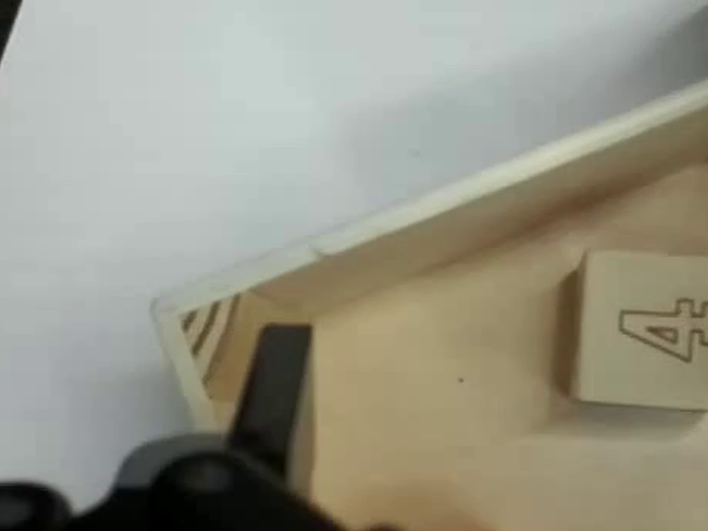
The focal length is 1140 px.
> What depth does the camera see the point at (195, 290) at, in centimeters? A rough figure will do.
20
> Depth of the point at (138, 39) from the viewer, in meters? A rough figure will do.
0.28
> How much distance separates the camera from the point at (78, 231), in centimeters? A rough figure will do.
28
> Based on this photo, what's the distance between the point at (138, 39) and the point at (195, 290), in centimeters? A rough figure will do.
10
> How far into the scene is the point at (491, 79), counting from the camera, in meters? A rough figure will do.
0.27
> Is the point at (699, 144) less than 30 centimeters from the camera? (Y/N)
Y
